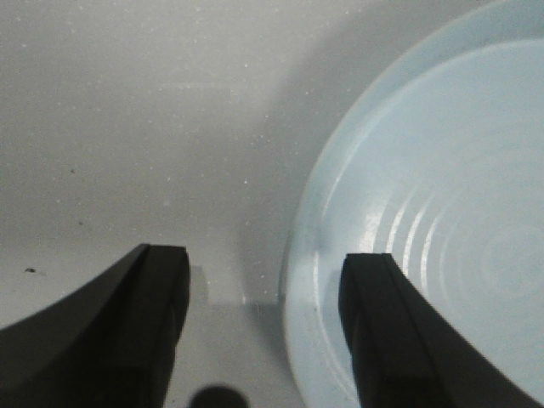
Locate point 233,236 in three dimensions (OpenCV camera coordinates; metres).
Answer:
(-0.014, 0.018, 0.145)

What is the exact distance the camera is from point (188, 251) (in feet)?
0.472

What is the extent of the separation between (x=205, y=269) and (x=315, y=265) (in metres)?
0.039

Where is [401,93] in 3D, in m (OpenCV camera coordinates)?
(0.044, -0.032, 0.144)

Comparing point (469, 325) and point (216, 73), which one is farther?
point (469, 325)

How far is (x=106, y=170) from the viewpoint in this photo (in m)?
0.137

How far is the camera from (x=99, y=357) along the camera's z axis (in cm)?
7.4

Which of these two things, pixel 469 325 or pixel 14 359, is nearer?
pixel 14 359

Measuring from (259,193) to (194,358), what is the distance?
64 mm

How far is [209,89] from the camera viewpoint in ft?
0.449

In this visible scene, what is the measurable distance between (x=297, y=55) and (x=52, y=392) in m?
0.114

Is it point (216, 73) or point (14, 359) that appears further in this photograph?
point (216, 73)

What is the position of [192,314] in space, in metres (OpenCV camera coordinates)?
(-0.028, 0.046, 0.148)

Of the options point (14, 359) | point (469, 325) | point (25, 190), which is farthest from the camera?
point (469, 325)

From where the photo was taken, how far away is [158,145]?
13.8 centimetres

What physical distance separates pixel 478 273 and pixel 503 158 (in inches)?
1.72

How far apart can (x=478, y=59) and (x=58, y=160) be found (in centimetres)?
14.5

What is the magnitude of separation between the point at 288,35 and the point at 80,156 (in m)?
0.078

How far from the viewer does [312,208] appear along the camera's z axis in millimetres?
147

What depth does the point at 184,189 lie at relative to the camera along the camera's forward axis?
0.461 ft

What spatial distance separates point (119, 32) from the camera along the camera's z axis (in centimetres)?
13.1

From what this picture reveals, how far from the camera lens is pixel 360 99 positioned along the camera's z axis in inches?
5.62

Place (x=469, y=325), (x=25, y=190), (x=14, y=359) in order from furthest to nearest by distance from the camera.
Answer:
(x=469, y=325), (x=25, y=190), (x=14, y=359)
